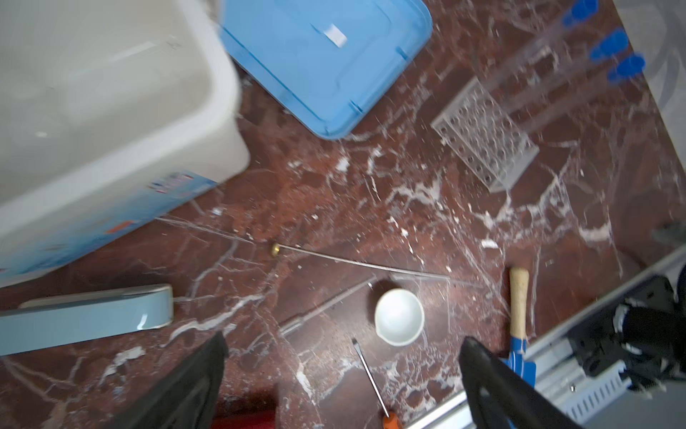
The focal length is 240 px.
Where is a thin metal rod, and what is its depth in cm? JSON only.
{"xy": [296, 249], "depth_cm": 31.4}
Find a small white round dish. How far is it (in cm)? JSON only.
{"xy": [398, 313], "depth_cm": 31.7}
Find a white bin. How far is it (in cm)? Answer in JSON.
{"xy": [120, 88], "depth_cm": 29.6}
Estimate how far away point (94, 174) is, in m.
0.135
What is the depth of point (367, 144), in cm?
34.1
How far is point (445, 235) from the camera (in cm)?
34.9
